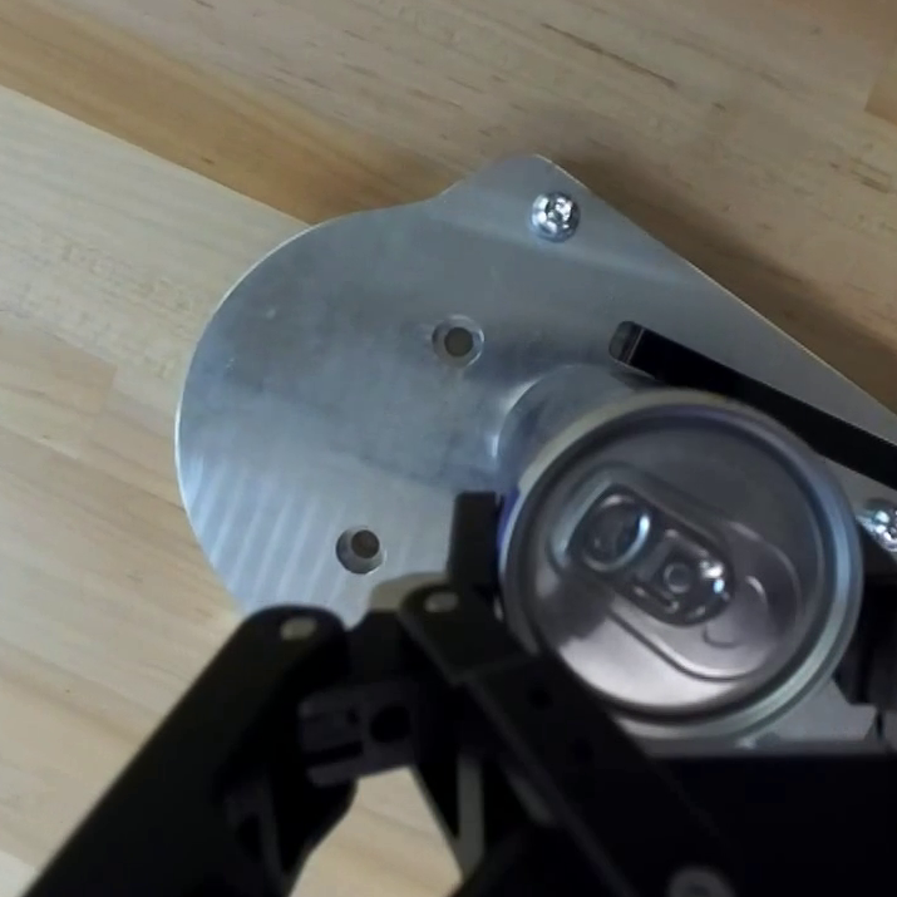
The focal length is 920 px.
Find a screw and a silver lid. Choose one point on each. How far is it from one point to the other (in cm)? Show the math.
Screw: pixel (556, 215), depth ≈ 27.0 cm
Silver lid: pixel (679, 560), depth ≈ 15.5 cm
Difference in the image plane ≈ 8.9 cm
Depth difference = 27.0 - 15.5 = 11.5 cm
Total distance = √(difference in the image plane² + depth difference²) = √(8.9² + 11.5²) = 14.5 cm
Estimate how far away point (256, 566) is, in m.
0.280
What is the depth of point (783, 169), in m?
0.289
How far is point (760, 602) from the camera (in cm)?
15.2
